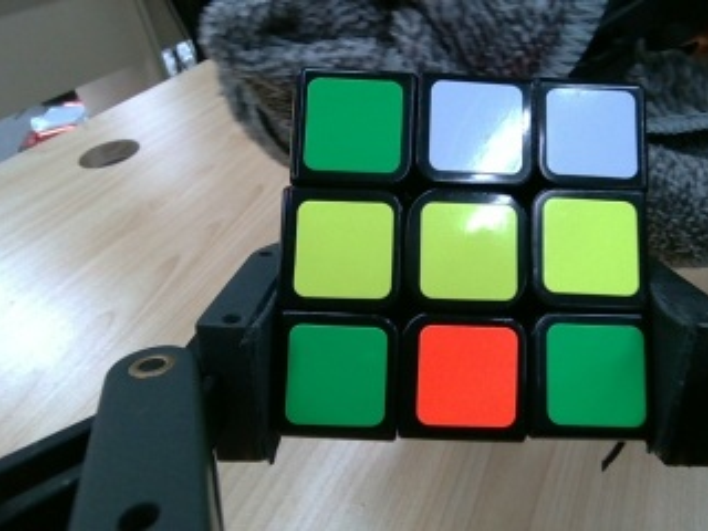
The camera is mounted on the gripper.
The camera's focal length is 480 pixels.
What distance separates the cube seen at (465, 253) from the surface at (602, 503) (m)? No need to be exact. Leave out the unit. 0.14
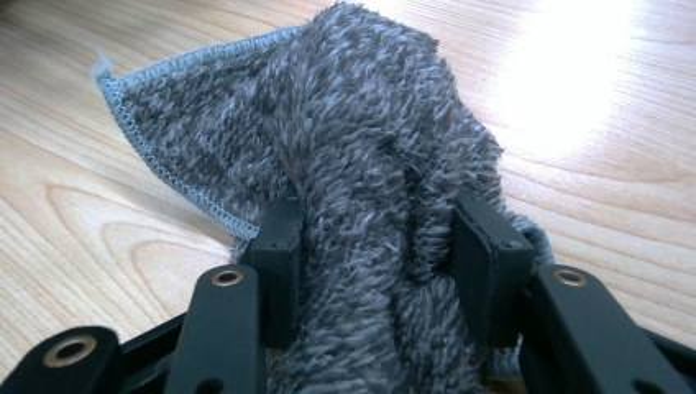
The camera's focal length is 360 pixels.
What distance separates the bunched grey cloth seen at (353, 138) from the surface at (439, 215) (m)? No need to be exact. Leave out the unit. 0.03
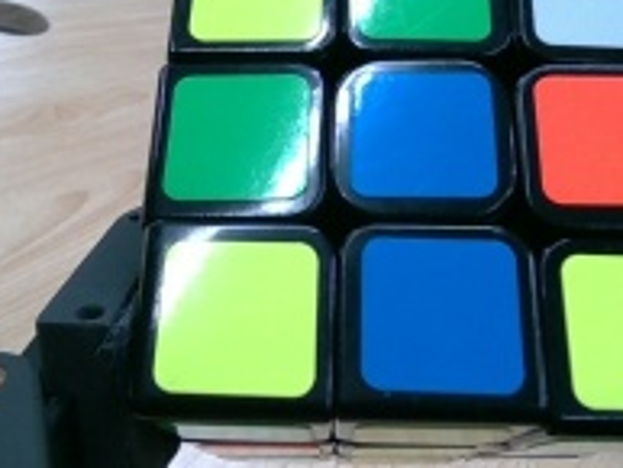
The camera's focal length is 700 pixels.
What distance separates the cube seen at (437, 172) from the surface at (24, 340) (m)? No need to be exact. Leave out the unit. 0.20
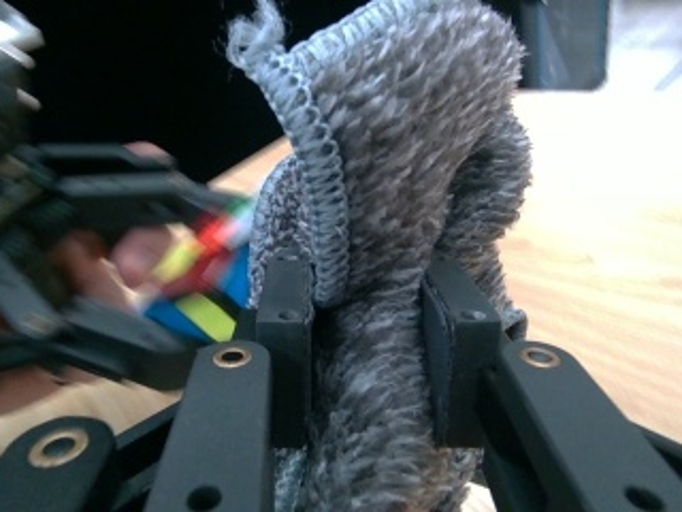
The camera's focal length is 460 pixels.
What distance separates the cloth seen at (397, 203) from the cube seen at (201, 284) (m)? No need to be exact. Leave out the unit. 0.08
